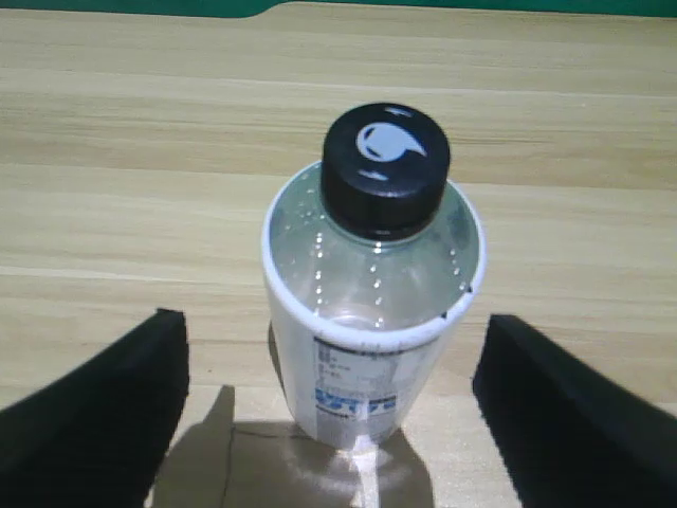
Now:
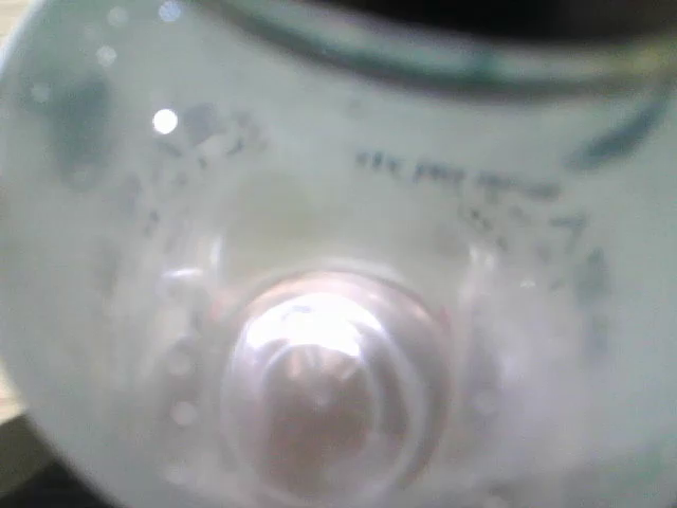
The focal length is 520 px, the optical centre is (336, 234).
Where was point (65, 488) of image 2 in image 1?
on the gripper
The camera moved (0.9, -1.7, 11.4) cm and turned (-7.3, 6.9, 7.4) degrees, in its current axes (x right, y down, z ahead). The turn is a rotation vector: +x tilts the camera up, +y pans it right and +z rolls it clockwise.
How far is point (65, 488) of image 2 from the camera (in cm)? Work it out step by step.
Same point in image 1: it moves with the camera, so can't triangulate
Estimated depth ≈ 6.3 cm
